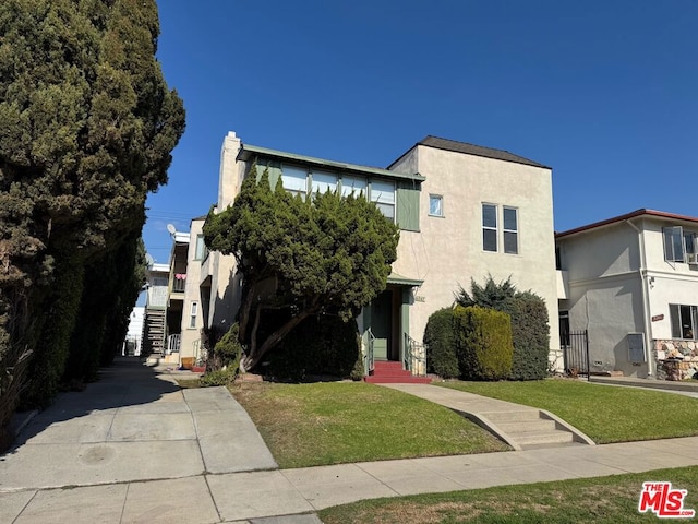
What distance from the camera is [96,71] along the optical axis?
23.7ft

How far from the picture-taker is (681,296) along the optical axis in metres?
18.0

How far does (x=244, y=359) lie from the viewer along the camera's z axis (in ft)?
41.6

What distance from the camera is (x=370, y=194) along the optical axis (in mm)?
15938

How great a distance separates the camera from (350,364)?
13617 millimetres

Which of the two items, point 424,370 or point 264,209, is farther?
point 424,370

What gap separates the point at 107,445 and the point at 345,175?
35.4 feet

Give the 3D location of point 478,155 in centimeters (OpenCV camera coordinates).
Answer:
(468, -385, 1777)

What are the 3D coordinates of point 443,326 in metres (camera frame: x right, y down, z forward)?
(2.95, 2.03, 15.37)

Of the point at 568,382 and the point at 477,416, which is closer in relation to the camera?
the point at 477,416

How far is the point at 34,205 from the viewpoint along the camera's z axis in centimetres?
648

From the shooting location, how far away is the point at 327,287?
36.8ft

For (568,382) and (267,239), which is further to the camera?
(568,382)

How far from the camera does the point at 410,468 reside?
6688mm

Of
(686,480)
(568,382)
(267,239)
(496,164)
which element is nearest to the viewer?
(686,480)

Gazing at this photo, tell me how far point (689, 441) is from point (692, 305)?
11.7m

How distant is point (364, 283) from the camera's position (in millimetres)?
11570

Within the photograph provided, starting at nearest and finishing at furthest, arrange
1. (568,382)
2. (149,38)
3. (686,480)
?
(686,480) < (149,38) < (568,382)

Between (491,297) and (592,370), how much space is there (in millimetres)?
6415

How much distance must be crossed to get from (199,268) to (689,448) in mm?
20704

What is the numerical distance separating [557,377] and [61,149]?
16.7 meters

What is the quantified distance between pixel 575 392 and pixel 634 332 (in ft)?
23.3

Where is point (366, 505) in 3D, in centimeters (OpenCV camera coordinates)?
(18, 250, 503)
